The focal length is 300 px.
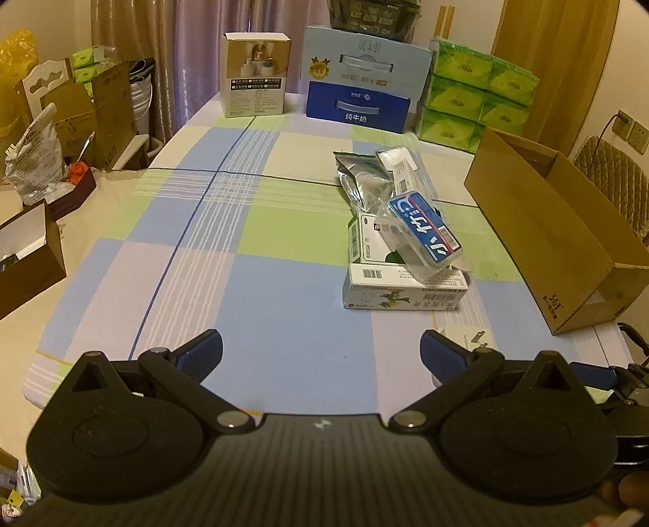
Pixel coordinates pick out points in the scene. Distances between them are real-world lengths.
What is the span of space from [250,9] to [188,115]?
692 mm

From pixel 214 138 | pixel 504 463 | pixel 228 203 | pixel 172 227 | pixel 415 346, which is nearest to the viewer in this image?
pixel 504 463

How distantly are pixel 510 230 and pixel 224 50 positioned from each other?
621 millimetres

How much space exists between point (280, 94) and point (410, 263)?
1.656 ft

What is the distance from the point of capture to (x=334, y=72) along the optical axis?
0.55 m

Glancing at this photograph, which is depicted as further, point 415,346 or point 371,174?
point 371,174

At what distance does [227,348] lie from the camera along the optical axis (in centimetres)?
24.6

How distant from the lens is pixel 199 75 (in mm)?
1314

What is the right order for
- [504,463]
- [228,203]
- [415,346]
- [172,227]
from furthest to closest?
[228,203]
[172,227]
[415,346]
[504,463]

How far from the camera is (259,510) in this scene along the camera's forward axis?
0.117 feet

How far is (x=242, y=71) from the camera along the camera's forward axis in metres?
0.51

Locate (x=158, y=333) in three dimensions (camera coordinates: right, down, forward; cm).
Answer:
(-14.9, 6.8, 24.2)

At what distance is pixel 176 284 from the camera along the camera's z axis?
0.929 feet

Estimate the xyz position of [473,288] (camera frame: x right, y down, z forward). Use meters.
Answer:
(0.185, 0.036, 0.338)

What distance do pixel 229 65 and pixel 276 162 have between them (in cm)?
25.4

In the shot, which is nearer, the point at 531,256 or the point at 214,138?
the point at 531,256

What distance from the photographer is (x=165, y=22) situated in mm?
1012

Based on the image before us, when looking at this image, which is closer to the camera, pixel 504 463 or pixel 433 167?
pixel 504 463

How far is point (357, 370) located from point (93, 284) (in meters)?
0.29

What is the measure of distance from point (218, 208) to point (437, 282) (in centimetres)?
28.3

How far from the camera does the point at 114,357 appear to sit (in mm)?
214

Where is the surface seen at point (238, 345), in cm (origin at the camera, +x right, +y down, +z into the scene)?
(-7.2, 7.5, 24.9)

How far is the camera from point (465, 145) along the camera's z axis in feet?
2.06
